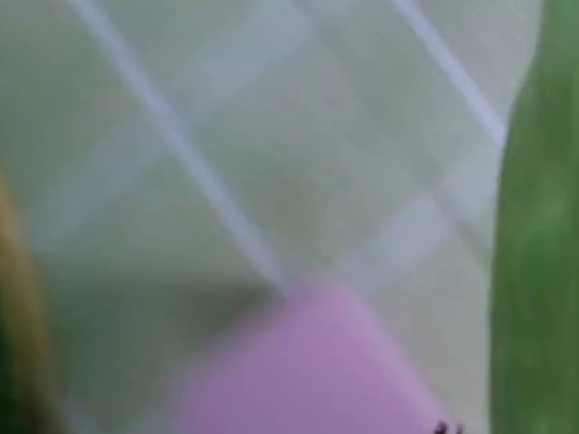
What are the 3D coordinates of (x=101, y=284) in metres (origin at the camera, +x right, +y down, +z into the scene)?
(-0.039, 0.014, 0.266)

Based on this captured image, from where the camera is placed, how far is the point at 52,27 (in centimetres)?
26.9

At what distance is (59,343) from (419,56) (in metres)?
0.096

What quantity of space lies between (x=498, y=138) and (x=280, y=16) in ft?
0.164

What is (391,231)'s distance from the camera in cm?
24.9

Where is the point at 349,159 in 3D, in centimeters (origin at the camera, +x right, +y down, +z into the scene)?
(1.2, -1.1, 25.2)

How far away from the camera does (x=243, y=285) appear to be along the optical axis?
25.7cm

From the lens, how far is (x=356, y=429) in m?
0.213

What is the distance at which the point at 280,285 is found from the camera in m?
0.255

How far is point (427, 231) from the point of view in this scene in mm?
248

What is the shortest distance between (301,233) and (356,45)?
0.039 meters

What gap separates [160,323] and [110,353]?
1.3 centimetres

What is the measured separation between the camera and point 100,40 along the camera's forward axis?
26.6cm

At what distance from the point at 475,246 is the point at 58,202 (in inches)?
3.49

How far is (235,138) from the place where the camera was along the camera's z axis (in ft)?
0.847

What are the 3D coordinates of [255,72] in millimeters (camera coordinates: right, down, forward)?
(-7, -29, 258)

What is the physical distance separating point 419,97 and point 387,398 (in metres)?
0.066

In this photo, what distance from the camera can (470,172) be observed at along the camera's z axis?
246 millimetres
